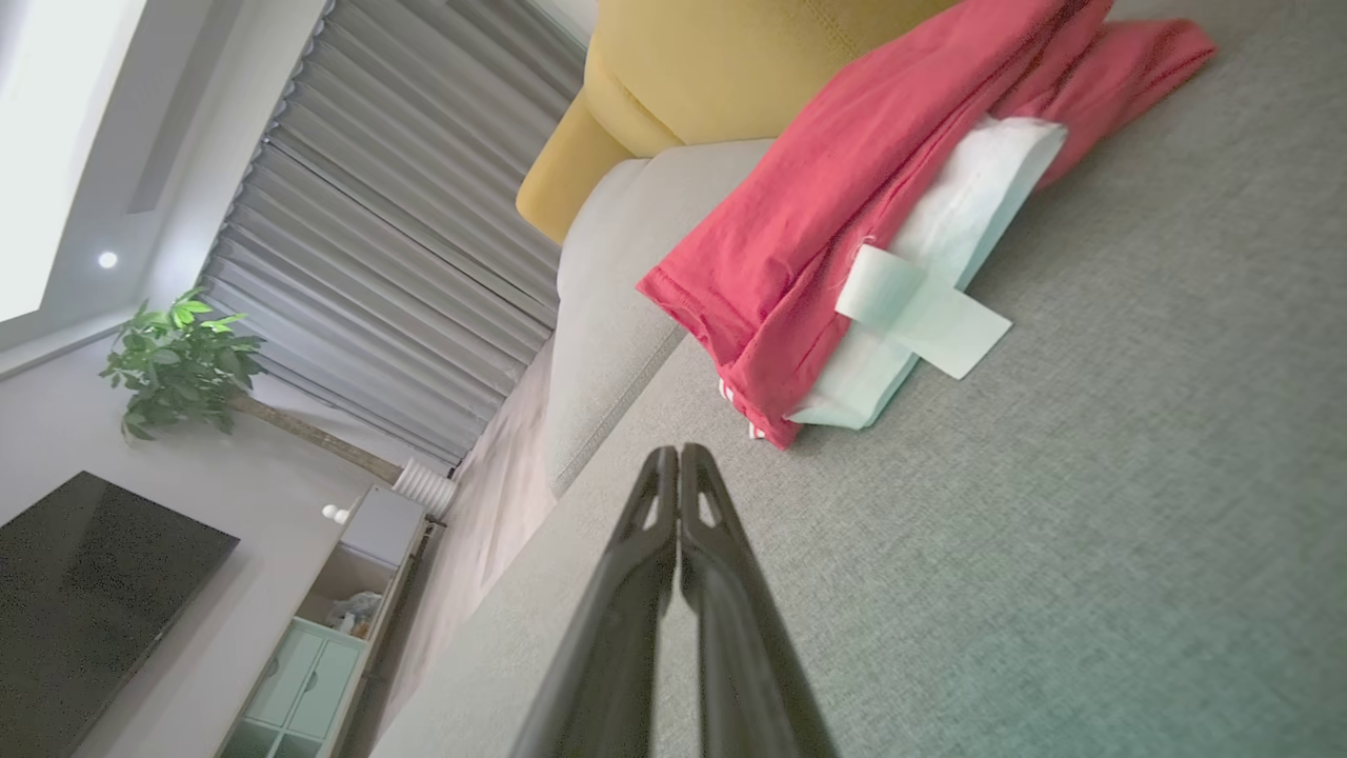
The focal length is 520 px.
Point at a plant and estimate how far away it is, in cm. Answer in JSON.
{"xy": [179, 357], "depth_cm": 256.5}
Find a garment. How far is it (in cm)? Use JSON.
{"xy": [842, 231], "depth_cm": 20.5}
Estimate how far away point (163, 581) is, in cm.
208.3
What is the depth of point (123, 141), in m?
2.343
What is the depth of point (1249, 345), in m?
0.117
